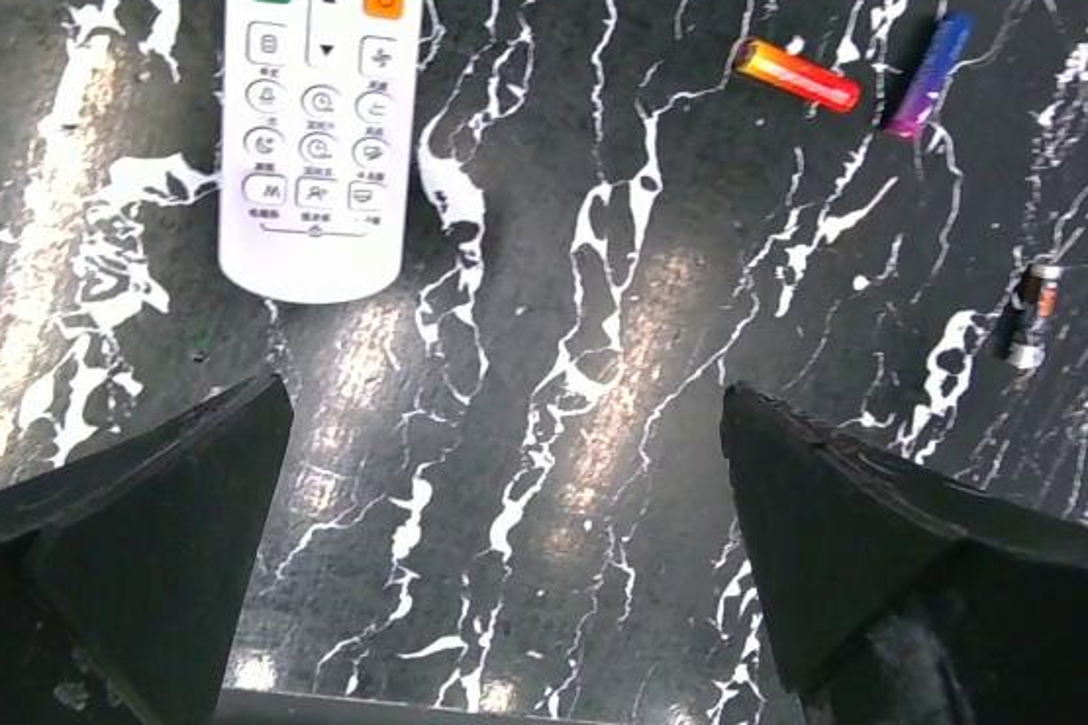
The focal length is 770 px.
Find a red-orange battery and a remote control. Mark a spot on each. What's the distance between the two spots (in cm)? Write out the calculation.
Red-orange battery: at (796, 77), depth ~ 23.8 cm
Remote control: at (320, 51), depth ~ 18.2 cm
Offset across the image ~ 13.5 cm
Depth offset = 23.8 - 18.2 = 5.6 cm
Distance = sqrt(offset across the image**2 + depth offset**2) = sqrt(13.5**2 + 5.6**2) = 14.6 cm
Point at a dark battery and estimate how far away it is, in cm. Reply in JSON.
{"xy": [1034, 312], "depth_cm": 30.2}
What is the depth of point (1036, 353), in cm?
30.6
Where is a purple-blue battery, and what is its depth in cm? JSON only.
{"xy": [924, 77], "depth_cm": 25.5}
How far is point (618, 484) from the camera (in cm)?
27.0
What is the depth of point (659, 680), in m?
0.301
